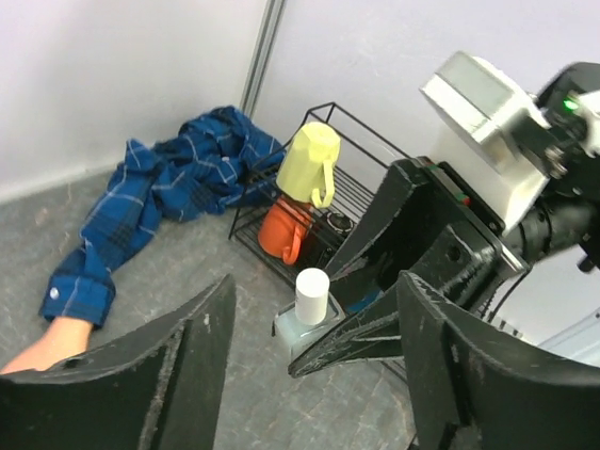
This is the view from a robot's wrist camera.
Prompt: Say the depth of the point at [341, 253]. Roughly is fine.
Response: 233 mm.

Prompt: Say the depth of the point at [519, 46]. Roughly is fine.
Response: 661 mm.

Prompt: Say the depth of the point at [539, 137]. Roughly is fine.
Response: 151 mm.

